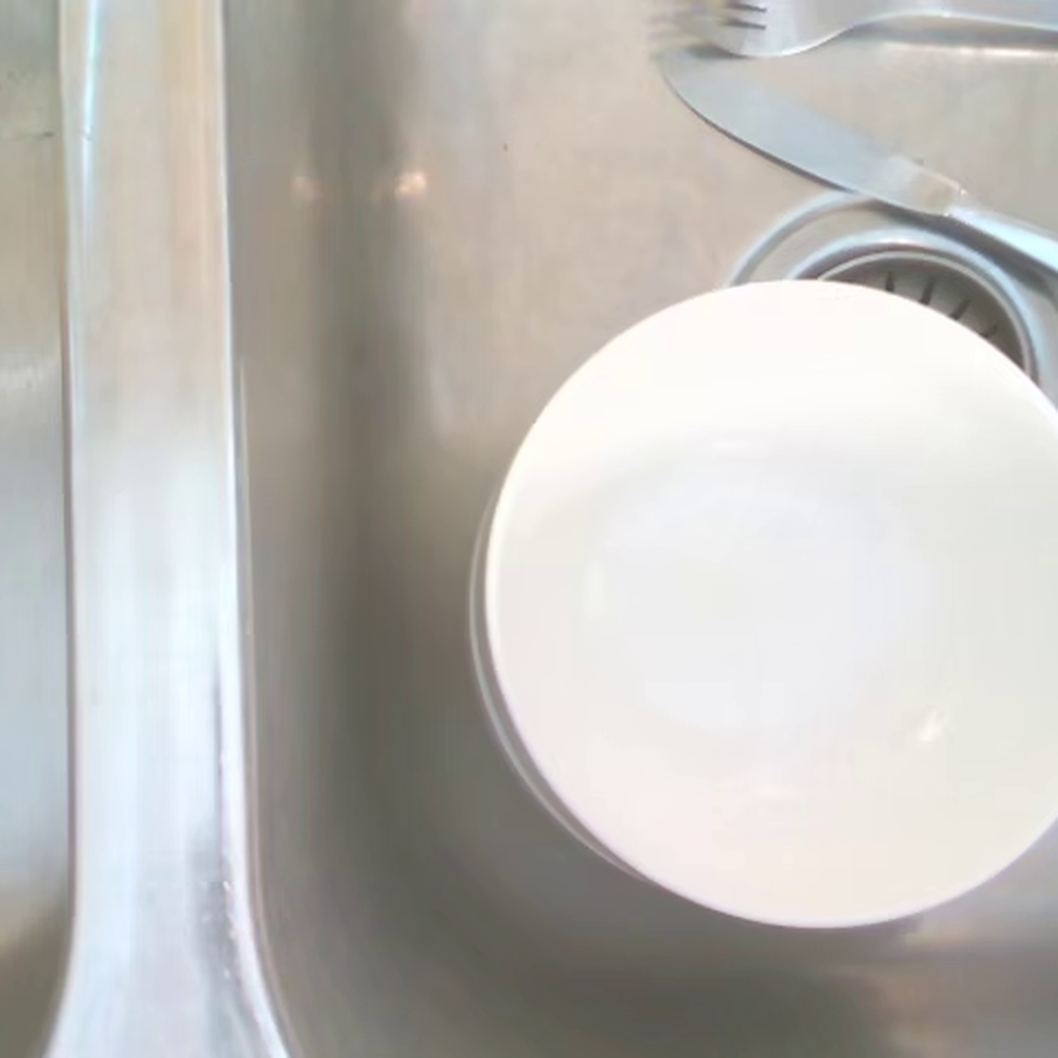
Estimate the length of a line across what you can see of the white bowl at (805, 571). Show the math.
True size ≈ 15.9 cm
Opposite edges: (804, 283), (804, 924)
Size in the image = 924 − 283 = 641 px
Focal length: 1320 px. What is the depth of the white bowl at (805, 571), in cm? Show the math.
Distance from the camera = focal length × true size ÷ size in the image = 1320 × 15.9 ÷ 641 = 32.7 cm
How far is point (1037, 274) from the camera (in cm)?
45.4
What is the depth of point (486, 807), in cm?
44.3
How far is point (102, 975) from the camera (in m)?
0.233
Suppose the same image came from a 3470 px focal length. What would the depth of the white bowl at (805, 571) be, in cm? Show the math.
Distance from the camera = focal length × true size ÷ size in the image = 3470 × 15.9 ÷ 641 = 86.1 cm
